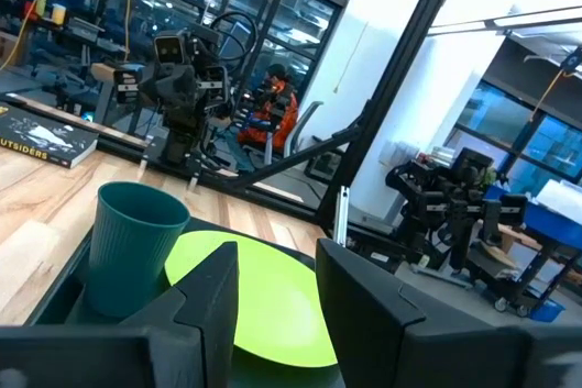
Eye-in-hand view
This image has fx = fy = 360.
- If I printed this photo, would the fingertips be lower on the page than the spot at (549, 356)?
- No.
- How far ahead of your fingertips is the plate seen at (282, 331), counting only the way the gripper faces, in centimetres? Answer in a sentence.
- The axial distance from the jaws to the plate seen at (282, 331) is 22.5 cm.
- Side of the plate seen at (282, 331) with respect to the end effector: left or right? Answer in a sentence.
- The side of the gripper that the plate seen at (282, 331) is on is the right.
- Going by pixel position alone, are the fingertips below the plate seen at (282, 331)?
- No.
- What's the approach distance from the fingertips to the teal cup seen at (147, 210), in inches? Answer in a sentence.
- The axial distance from the jaws to the teal cup seen at (147, 210) is 8.8 in.
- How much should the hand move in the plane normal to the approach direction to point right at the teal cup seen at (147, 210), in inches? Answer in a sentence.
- In the gripper's own frame, pointing the fingers straight at the teal cup seen at (147, 210) calls for a shift of 4.1 in to the left and 3.1 in down.
